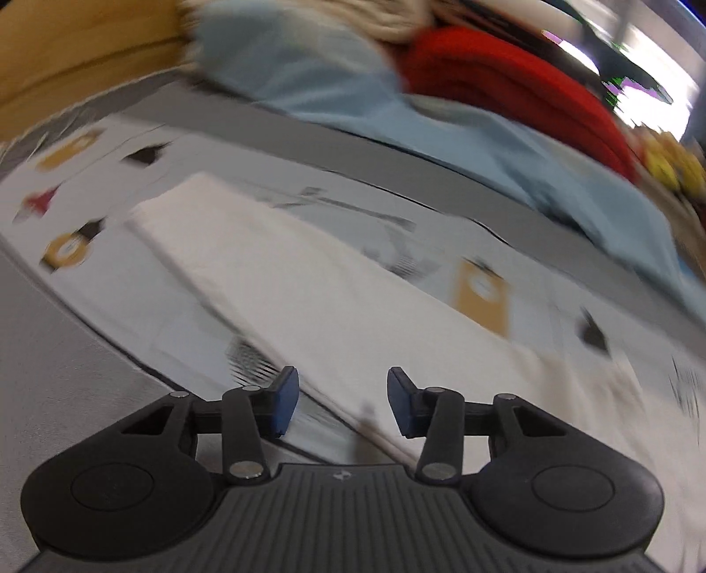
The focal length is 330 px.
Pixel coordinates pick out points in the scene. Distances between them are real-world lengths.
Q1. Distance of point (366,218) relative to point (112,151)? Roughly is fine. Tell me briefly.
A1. Estimated: 38 cm.

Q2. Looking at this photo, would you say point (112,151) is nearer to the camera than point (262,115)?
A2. Yep.

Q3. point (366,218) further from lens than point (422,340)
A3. Yep.

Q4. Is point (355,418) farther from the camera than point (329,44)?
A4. Nope.

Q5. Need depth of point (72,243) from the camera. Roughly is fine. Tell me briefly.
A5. 24 cm, roughly.

